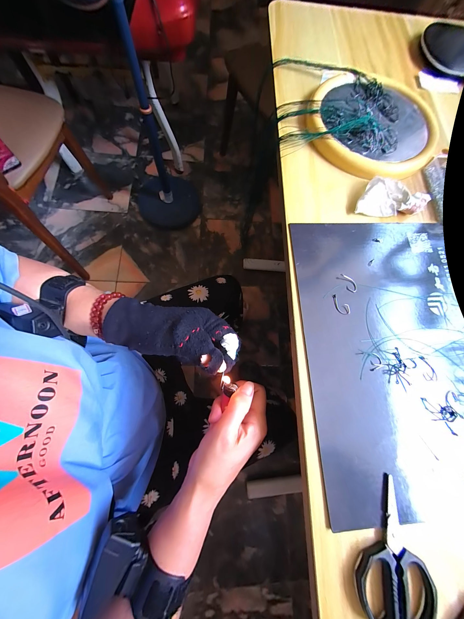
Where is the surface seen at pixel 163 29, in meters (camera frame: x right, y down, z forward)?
(-0.190, -0.773, 0.585)

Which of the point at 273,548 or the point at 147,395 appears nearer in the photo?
the point at 147,395

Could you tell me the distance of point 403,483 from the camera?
19.1 cm

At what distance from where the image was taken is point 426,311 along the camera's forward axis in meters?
0.24

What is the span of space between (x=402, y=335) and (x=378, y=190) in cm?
17.4

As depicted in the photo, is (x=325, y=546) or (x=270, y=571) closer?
(x=325, y=546)

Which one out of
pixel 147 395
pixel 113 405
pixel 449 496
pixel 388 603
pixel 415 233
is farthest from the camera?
pixel 147 395

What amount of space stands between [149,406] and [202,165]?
4.687ft

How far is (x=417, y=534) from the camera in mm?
182

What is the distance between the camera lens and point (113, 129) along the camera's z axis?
1.29m

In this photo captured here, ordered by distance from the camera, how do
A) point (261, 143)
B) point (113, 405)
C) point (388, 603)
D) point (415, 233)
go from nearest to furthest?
point (388, 603)
point (415, 233)
point (113, 405)
point (261, 143)

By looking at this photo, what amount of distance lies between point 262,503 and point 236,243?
1195 mm

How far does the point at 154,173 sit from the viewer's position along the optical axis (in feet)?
4.08

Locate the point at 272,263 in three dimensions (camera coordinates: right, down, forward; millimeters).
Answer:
(215, -240, 1112)

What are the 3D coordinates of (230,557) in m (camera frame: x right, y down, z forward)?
(-0.007, 0.969, 0.830)

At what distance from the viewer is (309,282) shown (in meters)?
0.24

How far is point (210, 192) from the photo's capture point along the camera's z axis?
1.24 metres

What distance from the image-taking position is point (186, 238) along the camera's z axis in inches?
46.11

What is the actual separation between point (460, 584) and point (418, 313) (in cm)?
23.4

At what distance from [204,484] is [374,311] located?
250 mm

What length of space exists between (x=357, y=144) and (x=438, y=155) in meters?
0.11

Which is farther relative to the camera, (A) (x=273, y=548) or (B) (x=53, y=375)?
(A) (x=273, y=548)

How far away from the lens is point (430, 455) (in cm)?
20.0
